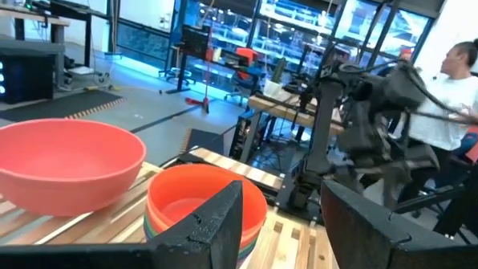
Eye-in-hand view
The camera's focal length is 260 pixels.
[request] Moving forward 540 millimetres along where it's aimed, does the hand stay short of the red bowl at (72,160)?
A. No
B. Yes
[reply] A.
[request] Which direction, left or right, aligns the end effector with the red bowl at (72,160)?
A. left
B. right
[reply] A.
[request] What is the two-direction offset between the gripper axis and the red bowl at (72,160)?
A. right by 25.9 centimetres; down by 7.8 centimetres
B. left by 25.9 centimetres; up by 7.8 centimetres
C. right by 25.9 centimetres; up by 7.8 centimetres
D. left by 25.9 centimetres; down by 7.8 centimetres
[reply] D.
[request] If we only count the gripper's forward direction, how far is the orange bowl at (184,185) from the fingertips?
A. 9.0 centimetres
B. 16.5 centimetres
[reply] B.
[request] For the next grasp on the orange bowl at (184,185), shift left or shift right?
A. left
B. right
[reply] A.
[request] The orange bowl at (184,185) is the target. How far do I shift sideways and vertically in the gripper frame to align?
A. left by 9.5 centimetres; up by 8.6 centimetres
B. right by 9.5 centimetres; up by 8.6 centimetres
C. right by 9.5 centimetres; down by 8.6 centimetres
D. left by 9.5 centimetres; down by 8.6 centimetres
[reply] D.
